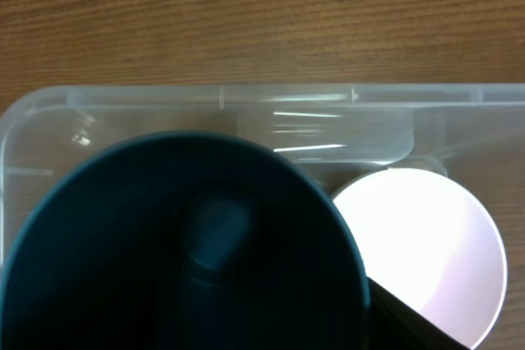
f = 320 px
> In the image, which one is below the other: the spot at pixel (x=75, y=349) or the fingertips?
the spot at pixel (x=75, y=349)
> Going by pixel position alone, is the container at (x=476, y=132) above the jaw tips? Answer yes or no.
yes
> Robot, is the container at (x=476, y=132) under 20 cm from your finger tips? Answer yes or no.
no
